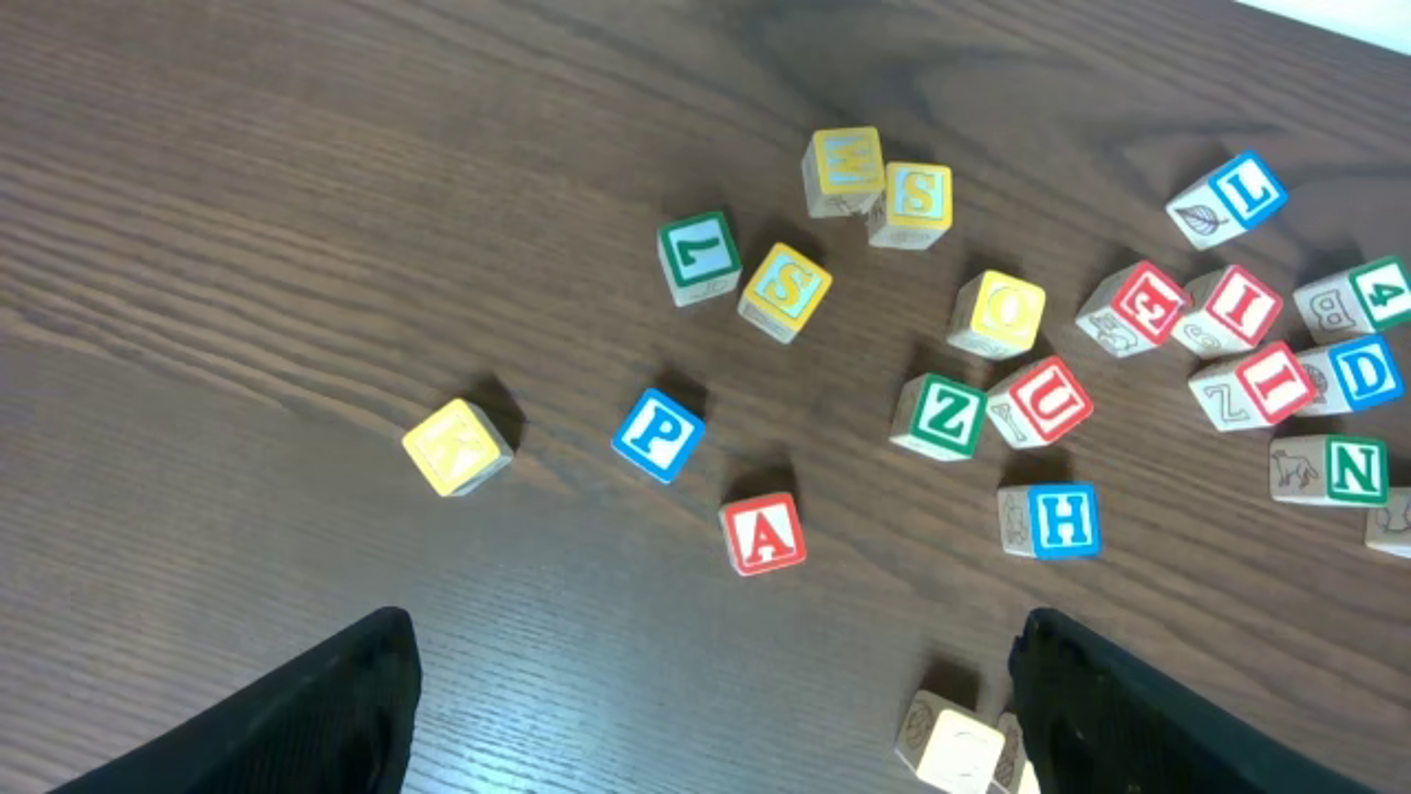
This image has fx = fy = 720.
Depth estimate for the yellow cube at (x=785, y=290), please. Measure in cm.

31.5 cm

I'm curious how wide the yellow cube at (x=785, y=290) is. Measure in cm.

3.0 cm

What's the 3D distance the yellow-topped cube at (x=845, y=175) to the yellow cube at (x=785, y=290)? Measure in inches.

2.4 in

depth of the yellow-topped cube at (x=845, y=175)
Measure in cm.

32.3 cm

